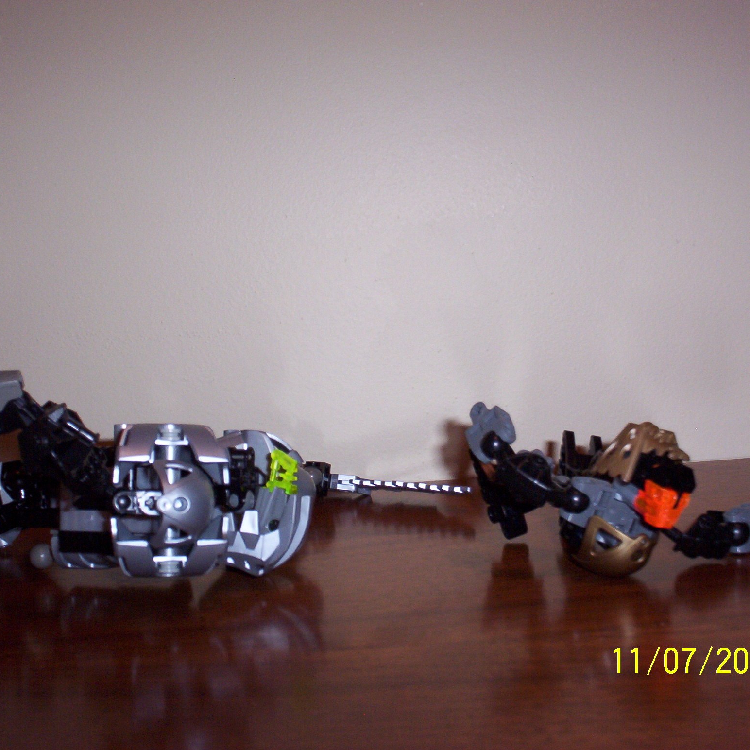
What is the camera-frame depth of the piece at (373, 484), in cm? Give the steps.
Edges: (329, 481), (468, 493)
Physical size across the line of sight ~ 7.2 cm
Size in the image = sqrt((468 - 329)**2 + (493 - 481)**2) = 140 px
Focal length ~ 1050 px
Distance = focal length * physical size / size in the image = 1050 * 7.2 / 140 = 54.0 cm
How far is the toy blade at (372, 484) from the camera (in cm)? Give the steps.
Edges: (329, 480), (470, 492)
Physical size across the line of sight ~ 7.3 cm
Size in the image = sqrt((470 - 329)**2 + (492 - 480)**2) = 142 px
Distance = focal length * physical size / size in the image = 1050 * 7.3 / 142 = 54.0 cm
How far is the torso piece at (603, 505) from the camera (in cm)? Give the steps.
Edges: (559, 514), (654, 531)
Physical size across the line of sight ~ 3.8 cm
Size in the image = sqrt((654 - 559)**2 + (531 - 514)**2) = 97 px
Distance = focal length * physical size / size in the image = 1050 * 3.8 / 97 = 41.1 cm
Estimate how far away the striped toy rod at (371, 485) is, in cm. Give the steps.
Edges: (329, 478), (471, 492)
Physical size across the line of sight ~ 7.4 cm
Size in the image = sqrt((471 - 329)**2 + (492 - 478)**2) = 143 px
Distance = focal length * physical size / size in the image = 1050 * 7.4 / 143 = 54.3 cm
